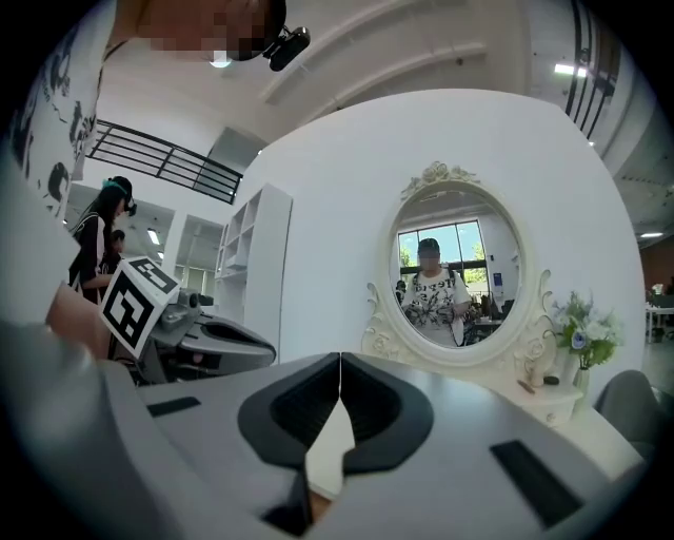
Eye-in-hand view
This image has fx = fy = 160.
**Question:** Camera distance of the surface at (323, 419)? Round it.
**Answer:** Roughly 8 cm.

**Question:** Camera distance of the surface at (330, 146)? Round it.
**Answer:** Roughly 100 cm.

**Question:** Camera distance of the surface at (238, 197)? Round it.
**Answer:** Roughly 248 cm.

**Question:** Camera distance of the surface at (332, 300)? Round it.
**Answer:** Roughly 74 cm.

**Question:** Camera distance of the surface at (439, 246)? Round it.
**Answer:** Roughly 49 cm.

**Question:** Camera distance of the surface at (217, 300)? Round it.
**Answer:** Roughly 132 cm.

